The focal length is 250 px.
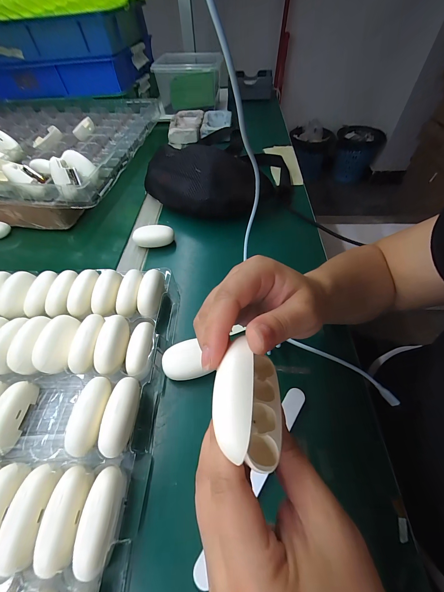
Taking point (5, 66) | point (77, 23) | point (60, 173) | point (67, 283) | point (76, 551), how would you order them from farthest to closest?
point (5, 66) → point (77, 23) → point (60, 173) → point (67, 283) → point (76, 551)

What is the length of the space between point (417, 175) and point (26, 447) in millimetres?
1581

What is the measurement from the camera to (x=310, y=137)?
144.7 cm

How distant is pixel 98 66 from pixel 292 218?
63.4 centimetres

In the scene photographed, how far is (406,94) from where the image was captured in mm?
1237

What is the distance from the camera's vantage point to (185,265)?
401 mm

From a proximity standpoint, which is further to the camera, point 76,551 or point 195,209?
point 195,209

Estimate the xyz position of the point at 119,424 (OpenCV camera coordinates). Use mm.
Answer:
(-92, 115, 220)

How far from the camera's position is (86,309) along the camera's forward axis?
1.040 ft

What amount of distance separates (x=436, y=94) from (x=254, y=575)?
6.367 ft

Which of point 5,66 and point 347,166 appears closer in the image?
point 5,66

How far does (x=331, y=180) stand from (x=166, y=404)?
5.667 feet

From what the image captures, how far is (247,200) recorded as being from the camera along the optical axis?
426mm

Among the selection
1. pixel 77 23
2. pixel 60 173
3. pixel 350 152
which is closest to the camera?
pixel 60 173

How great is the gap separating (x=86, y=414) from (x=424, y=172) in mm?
1521

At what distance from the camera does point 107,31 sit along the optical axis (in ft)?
1.808

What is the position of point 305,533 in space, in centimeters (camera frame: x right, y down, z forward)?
(3.9, 11.0, 11.4)

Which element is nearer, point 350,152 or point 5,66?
point 5,66

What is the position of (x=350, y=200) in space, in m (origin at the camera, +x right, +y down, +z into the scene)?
(0.831, -0.623, 1.586)

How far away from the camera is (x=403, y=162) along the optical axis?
1478mm

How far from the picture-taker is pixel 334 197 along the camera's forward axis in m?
1.601

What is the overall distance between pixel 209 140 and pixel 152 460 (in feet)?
2.294

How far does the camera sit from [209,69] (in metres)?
0.661
